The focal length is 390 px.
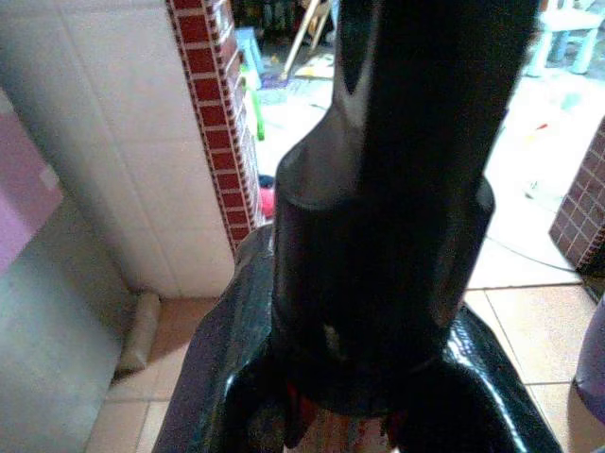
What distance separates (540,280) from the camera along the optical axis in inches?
41.50

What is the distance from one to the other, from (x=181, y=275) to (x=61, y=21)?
0.622 m

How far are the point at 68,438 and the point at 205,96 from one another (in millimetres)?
673

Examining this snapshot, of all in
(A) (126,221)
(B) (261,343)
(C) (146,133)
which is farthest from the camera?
(A) (126,221)

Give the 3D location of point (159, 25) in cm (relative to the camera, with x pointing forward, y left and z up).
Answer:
(64.3, 24.5, 33.4)

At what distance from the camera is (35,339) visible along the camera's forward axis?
637 millimetres

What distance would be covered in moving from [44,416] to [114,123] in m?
0.542

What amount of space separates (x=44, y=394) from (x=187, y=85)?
592 millimetres

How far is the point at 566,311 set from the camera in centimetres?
97.8

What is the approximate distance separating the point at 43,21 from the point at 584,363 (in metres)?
1.206

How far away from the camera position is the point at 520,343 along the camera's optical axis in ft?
3.031

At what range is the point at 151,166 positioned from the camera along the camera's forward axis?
0.823 meters

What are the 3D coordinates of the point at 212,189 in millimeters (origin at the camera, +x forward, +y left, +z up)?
(853, 206, 80)

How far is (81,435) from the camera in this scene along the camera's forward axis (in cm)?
73.1

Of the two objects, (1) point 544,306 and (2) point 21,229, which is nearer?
(2) point 21,229

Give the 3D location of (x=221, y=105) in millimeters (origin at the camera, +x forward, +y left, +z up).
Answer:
(723, 157, 226)

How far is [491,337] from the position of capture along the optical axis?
0.066 metres

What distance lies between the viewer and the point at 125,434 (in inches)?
32.66

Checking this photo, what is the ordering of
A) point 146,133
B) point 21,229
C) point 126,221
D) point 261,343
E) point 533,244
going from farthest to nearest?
point 533,244 > point 126,221 > point 146,133 > point 21,229 > point 261,343

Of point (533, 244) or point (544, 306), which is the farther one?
point (533, 244)

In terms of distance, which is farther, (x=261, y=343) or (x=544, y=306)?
(x=544, y=306)

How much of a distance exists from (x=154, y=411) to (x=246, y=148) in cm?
62.6

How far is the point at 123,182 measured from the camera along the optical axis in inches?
33.54
